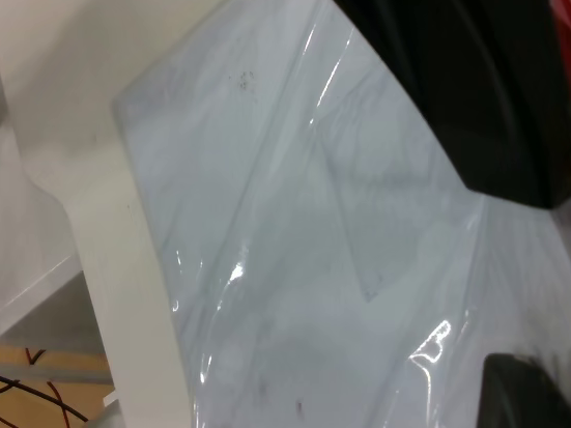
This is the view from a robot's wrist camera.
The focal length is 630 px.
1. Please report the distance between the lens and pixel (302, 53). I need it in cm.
29.7
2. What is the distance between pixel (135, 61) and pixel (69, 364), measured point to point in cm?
85.0
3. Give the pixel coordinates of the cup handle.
Can't see any cup handle
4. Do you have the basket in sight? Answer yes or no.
No
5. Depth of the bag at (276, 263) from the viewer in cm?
26.1
